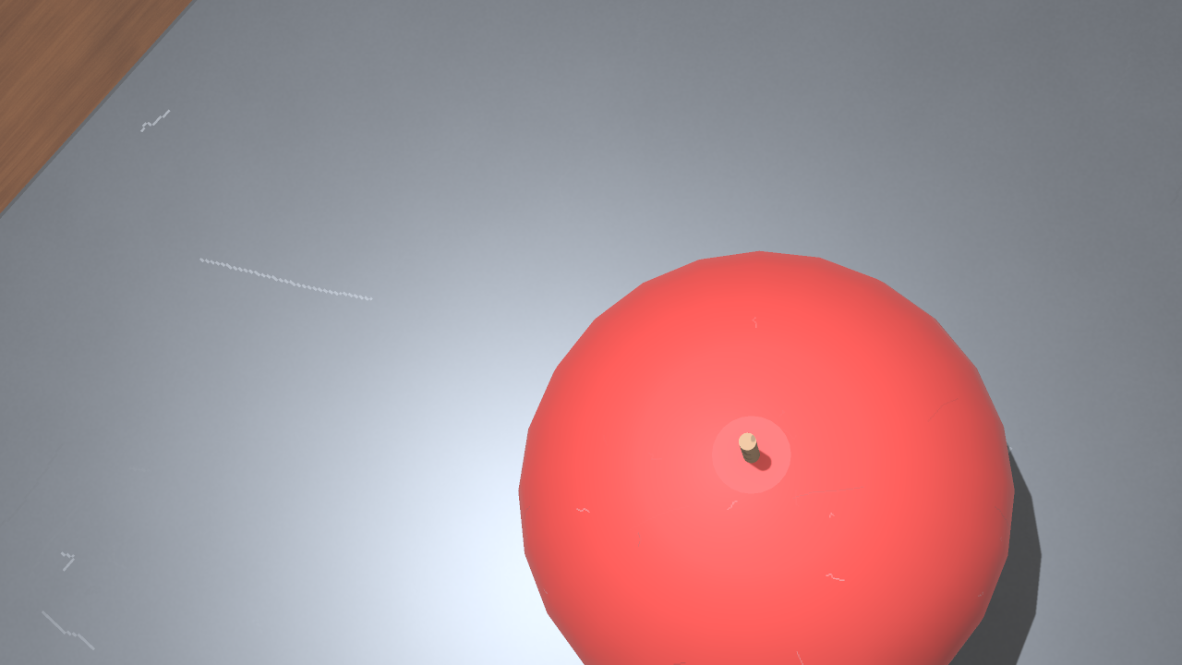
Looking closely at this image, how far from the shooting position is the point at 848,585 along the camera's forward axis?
0.280 meters

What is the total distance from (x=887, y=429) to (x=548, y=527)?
5.5 centimetres

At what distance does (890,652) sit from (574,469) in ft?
0.180

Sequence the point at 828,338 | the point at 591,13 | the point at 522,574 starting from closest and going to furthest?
the point at 828,338
the point at 522,574
the point at 591,13

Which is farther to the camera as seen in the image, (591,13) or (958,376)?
(591,13)

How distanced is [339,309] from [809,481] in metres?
0.127

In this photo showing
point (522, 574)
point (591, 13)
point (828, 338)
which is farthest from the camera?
point (591, 13)

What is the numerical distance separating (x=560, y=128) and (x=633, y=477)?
0.111m

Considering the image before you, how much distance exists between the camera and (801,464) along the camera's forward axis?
280 millimetres

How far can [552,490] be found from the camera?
297 millimetres

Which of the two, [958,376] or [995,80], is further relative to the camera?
[995,80]

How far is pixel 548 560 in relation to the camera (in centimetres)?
30.0

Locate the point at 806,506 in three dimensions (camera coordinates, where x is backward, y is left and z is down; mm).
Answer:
(-279, -31, 25)

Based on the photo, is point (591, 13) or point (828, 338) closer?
point (828, 338)

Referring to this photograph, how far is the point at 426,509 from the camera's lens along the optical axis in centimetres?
36.2

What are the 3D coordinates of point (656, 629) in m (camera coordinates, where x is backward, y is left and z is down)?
(-0.286, -0.010, 0.044)

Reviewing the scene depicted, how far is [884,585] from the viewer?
0.281 meters

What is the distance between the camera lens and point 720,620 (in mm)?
282

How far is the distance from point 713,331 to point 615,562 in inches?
1.50

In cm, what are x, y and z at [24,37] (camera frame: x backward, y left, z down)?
(-87.8, 26.0, -13.5)

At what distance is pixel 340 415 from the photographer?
369 millimetres

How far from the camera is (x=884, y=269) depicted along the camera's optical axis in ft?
1.186

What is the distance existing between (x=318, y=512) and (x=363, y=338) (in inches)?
1.37
